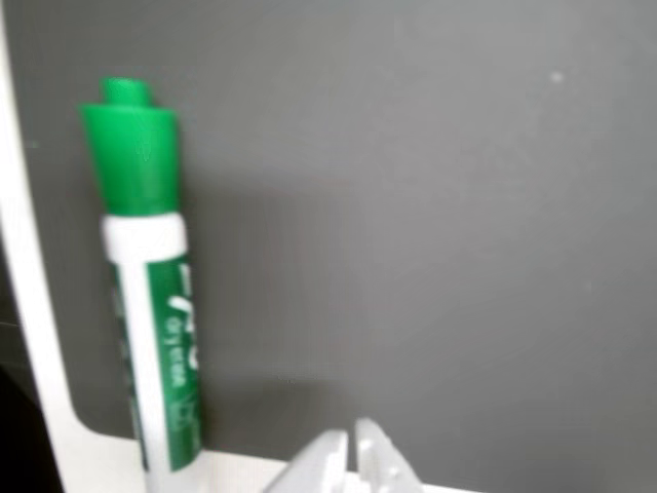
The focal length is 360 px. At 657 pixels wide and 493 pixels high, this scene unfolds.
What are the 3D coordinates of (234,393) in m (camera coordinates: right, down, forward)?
(-0.027, 0.043, 0.107)

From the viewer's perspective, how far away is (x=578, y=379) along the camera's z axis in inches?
3.70

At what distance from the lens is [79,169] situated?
0.295 feet

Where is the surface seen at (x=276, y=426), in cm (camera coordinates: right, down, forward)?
(-1.5, 5.3, 10.9)

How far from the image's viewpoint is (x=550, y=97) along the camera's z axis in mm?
74

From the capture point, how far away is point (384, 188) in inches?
3.29

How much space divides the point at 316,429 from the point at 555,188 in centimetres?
9.1

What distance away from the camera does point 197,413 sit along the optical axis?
100 mm

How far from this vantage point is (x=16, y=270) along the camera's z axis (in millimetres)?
101

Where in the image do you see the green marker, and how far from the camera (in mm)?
[149,297], 82 mm

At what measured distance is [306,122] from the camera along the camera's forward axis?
81mm

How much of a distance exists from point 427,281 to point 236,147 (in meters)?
0.057

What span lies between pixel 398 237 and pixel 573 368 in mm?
58

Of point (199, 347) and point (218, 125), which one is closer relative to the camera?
point (218, 125)

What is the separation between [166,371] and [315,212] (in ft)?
0.176

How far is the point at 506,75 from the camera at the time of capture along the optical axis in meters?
0.074
